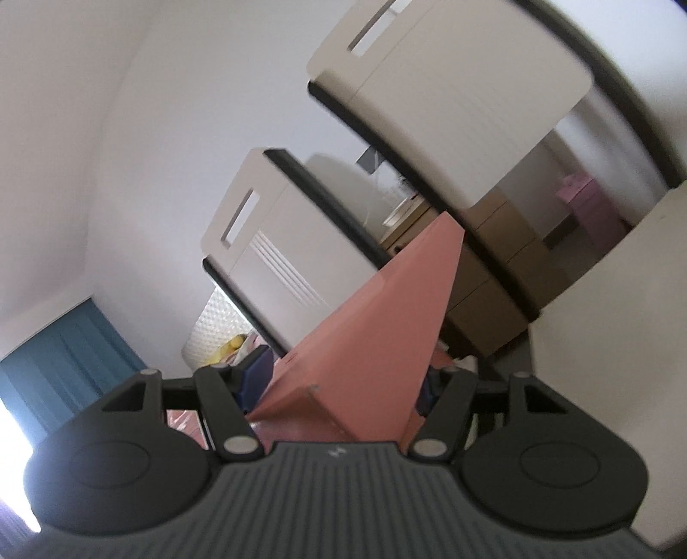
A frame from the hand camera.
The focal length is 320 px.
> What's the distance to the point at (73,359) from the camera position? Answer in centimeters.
approximately 230.9 centimeters
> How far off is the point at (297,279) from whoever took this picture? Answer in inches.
approximately 23.4 inches
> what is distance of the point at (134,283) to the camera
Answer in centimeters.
approximately 230.4 centimeters
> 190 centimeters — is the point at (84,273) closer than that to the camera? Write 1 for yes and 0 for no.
0
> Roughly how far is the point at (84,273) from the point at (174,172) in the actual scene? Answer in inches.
approximately 79.5 inches
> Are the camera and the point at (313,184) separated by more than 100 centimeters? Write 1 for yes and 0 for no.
0
